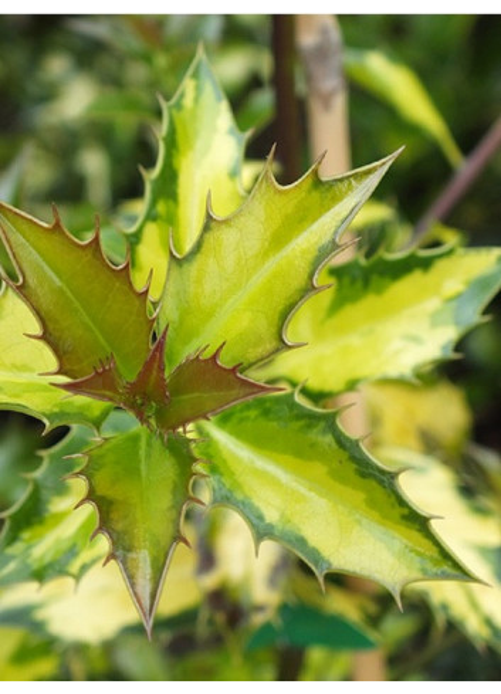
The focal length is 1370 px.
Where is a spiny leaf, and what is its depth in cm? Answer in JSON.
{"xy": [320, 493], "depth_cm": 24.7}
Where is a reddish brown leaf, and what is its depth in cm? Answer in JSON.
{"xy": [205, 390], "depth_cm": 23.3}
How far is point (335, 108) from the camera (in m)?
0.347
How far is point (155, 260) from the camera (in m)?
0.284
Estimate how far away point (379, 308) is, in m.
0.319
